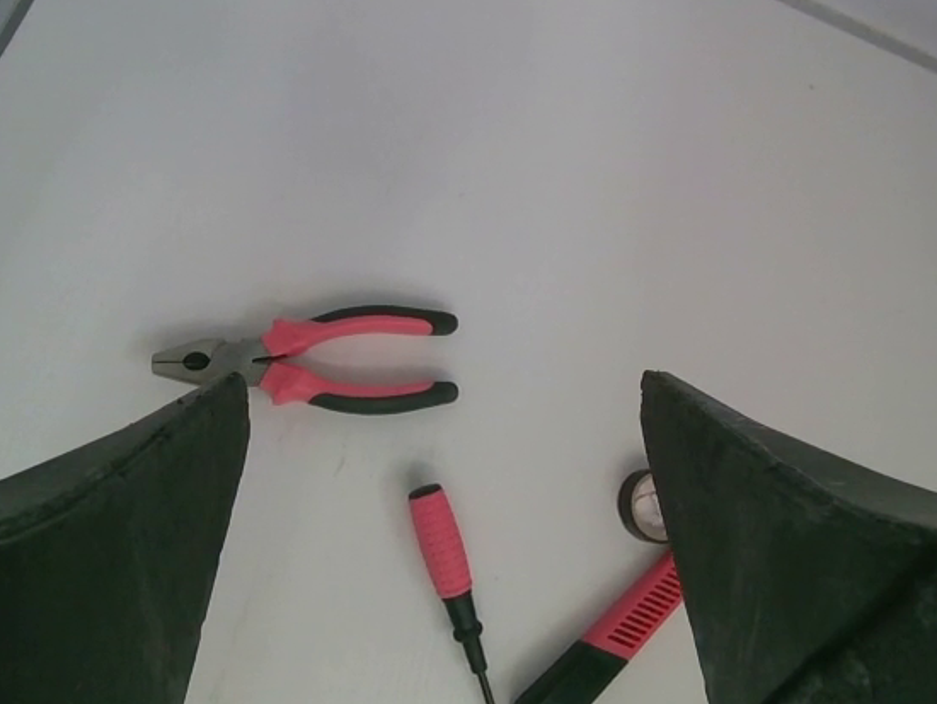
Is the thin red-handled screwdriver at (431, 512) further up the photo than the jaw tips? No.
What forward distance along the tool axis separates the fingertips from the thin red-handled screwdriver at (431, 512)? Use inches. 2.3 in.
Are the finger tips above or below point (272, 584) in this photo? Above.
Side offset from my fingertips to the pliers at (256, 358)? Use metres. Left: 0.099 m.
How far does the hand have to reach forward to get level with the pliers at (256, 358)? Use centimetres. 11.9 cm.
